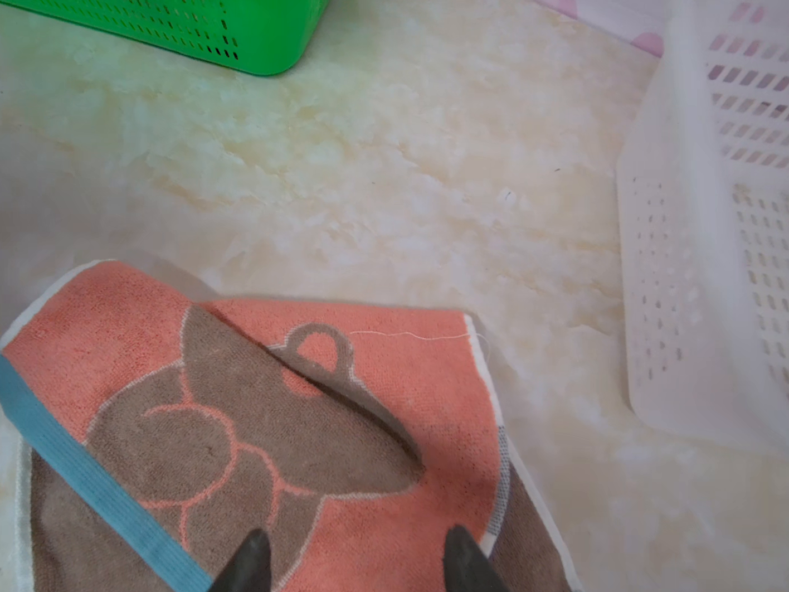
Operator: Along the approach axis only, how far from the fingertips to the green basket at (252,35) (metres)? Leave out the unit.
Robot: 0.271
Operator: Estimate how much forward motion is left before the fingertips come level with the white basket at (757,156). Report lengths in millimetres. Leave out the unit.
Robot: 228
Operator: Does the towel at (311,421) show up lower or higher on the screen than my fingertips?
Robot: higher
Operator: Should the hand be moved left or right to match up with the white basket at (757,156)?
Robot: right
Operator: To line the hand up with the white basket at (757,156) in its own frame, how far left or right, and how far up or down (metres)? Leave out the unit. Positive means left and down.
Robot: (-0.291, -0.073)
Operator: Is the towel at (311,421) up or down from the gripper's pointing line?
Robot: down
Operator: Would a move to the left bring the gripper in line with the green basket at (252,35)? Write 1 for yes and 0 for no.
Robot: 1
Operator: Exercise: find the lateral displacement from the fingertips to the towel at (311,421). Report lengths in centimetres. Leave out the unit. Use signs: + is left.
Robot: 2.0
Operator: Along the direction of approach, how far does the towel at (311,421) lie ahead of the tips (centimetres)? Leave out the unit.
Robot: 8.9
